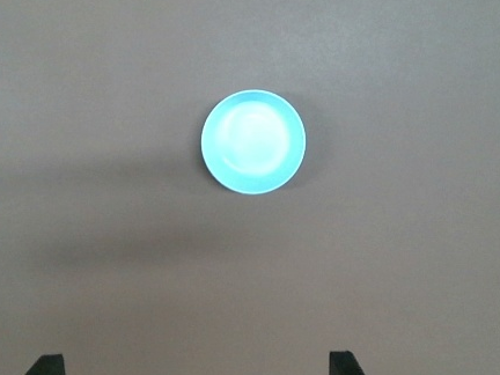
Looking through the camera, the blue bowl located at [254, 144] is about 56.1 cm away.
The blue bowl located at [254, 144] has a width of 12.7 cm.
